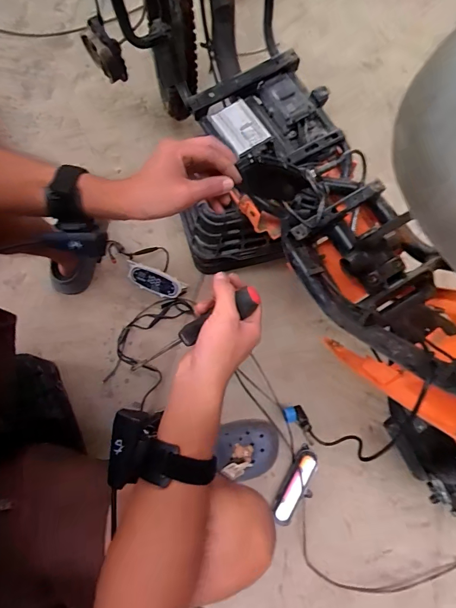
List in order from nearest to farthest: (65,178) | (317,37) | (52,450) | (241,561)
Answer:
(241,561) → (65,178) → (52,450) → (317,37)

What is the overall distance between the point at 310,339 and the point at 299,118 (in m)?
0.47

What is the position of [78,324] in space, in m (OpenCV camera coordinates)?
(-0.345, 0.048, 0.853)

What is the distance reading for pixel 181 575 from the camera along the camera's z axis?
29.9 cm

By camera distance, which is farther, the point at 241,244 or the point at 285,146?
the point at 241,244

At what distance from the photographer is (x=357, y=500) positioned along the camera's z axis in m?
0.78

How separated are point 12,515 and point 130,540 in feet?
0.67

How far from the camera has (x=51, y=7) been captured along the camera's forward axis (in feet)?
3.42

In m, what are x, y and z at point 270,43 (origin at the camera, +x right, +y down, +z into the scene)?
(0.084, -0.513, 0.729)

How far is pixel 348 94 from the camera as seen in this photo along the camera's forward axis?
1040mm

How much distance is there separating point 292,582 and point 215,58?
1009 millimetres

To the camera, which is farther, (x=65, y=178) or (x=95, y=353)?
(x=95, y=353)

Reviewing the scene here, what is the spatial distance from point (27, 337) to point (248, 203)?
57.5cm

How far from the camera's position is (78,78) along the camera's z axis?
1.00 meters

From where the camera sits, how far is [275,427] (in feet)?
2.62

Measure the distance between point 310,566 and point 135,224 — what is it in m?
0.84

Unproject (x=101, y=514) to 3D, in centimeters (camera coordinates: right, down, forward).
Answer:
(-14.3, 23.8, 42.0)

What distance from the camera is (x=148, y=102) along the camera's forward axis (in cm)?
96.8

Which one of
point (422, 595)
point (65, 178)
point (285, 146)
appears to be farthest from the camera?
point (422, 595)

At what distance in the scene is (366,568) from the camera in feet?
2.45

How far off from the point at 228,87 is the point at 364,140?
539 mm

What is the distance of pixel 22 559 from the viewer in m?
0.39

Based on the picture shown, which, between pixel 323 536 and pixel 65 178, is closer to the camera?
pixel 65 178
